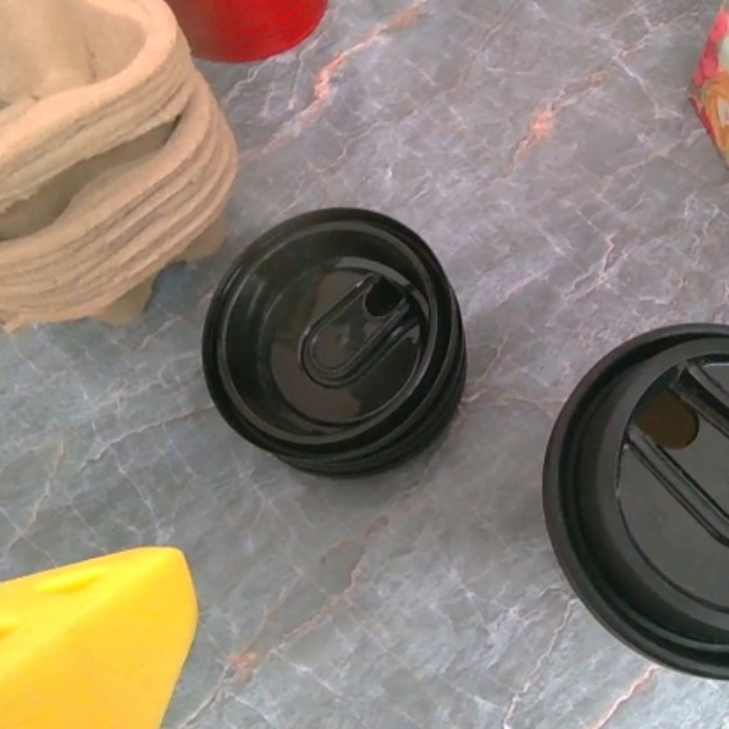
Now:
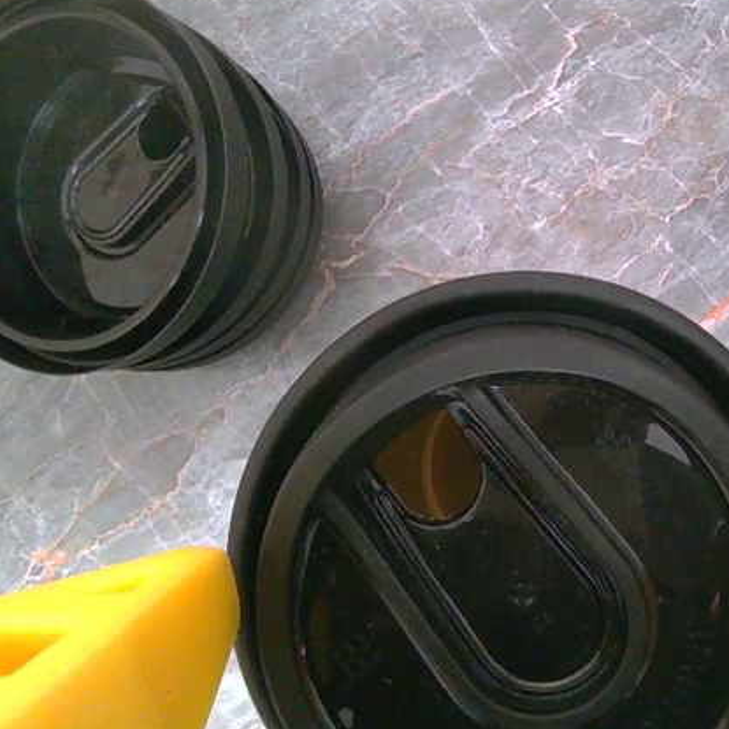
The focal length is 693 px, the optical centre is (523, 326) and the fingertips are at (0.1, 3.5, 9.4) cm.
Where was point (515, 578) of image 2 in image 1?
[728, 471]
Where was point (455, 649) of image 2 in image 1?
[706, 511]
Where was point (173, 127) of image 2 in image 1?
[391, 295]
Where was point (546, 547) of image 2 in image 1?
out of view
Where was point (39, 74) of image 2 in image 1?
[287, 269]
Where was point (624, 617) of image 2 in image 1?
out of view
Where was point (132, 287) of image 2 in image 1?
[353, 405]
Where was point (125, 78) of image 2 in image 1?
[344, 270]
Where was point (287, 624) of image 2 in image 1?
[618, 508]
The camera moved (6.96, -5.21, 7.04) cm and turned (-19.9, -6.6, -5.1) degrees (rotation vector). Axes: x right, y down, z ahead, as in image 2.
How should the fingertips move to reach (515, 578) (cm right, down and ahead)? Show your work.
In image 1: (728, 471)
Lens distortion: small
With the camera's turn undone = (728, 471) rotated by (19.9, 6.6, 5.1) degrees = (811, 250)
Shift in y = 250 − 578 = -328 px
Pixels from centre = 250 − 326 = -76 px
Depth = (focal length × move down − pixels from centre × move ahead) / shift = (693 × (-5.21) − (-76) × 7.04) / (-328) = (-3610.53 − (-535.04)) / (-328) = -3075.49 / (-328) = 9.4 cm
Right of the camera = (x − centre x) × depth / focal length = (515 − 523) × 9.4 / 693 = -0.1 cm
Down from the camera = (y − centre y) × depth / focal length = (578 − 326) × 9.4 / 693 = 3.4 cm
Offset = (right, down, depth) − fingertips = (-0.1, 3.4, 9.4) − (0.1, 3.5, 9.4) = (-0.2, -0.1, 0.0) cm
Would the fingertips close on that exact spot? yes
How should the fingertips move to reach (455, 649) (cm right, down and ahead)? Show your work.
In image 1: (706, 511)
Lens distortion: small
With the camera's turn undone = (706, 511) rotated by (19.9, 6.6, 5.1) degrees = (780, 287)
Shift in y = 287 − 649 = -362 px
Pixels from centre = 287 − 326 = -39 px
Depth = (focal length × move down − pixels from centre × move ahead) / shift = (693 × (-5.21) − (-39) × 7.04) / (-362) = (-3610.53 − (-274.56)) / (-362) = -3335.97 / (-362) = 9.2 cm
Right of the camera = (x − centre x) × depth / focal length = (455 − 523) × 9.2 / 693 = -0.9 cm
Down from the camera = (y − centre y) × depth / focal length = (649 − 326) × 9.2 / 693 = 4.3 cm
Offset = (right, down, depth) − fingertips = (-0.9, 4.3, 9.2) − (0.1, 3.5, 9.4) = (-1.0, 0.8, -0.2) cm
Would the fingertips close on that exact spot? yes
